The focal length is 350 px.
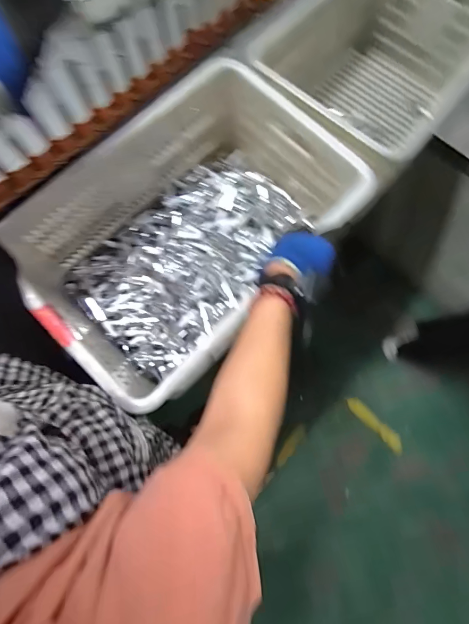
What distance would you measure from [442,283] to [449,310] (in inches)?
4.41

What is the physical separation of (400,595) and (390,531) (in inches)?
7.87

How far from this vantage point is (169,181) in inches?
29.27

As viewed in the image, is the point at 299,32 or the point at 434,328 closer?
the point at 299,32

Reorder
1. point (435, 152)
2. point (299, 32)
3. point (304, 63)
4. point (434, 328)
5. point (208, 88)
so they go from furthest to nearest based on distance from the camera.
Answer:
point (434, 328)
point (435, 152)
point (304, 63)
point (299, 32)
point (208, 88)

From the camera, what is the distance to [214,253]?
0.706m

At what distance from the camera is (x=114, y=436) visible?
0.396 meters

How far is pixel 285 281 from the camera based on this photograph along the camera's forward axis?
1.444ft

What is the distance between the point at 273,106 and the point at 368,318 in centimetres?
104.2

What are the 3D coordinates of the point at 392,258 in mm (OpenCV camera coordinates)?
(574, -201, 1254)

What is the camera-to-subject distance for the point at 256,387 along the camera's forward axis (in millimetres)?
358

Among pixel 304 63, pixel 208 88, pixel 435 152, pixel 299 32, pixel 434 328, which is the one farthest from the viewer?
pixel 434 328

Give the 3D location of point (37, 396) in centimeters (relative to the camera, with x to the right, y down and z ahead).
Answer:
(-22.9, 9.7, 41.5)

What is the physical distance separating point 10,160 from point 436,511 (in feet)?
5.612

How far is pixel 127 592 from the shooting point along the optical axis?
0.177 m

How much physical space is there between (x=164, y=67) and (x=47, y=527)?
83.8cm

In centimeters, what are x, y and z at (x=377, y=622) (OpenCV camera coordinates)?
(52.1, 112.2, 134.0)

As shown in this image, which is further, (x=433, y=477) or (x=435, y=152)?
(x=433, y=477)

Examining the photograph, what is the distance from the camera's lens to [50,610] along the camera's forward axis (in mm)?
158

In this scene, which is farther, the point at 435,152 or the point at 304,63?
the point at 435,152

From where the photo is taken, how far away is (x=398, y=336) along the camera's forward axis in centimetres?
141.5

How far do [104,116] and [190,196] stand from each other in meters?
0.229

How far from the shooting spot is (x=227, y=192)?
740mm
